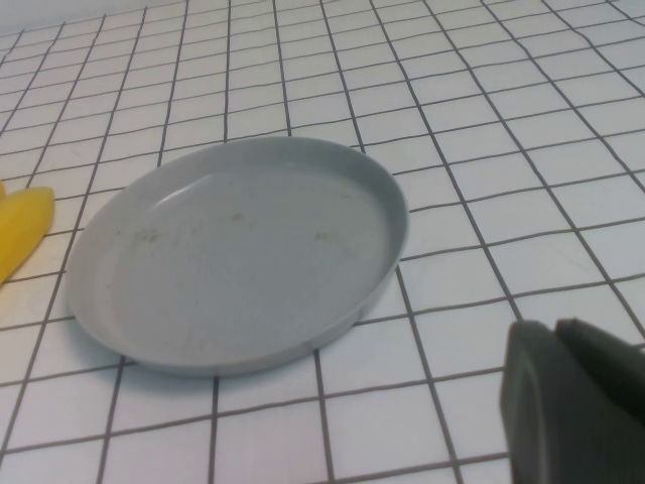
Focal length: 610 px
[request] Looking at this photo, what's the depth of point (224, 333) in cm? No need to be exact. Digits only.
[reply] 31
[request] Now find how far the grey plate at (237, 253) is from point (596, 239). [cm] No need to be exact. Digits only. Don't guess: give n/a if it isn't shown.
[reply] 20
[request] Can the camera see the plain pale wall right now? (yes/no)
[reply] No
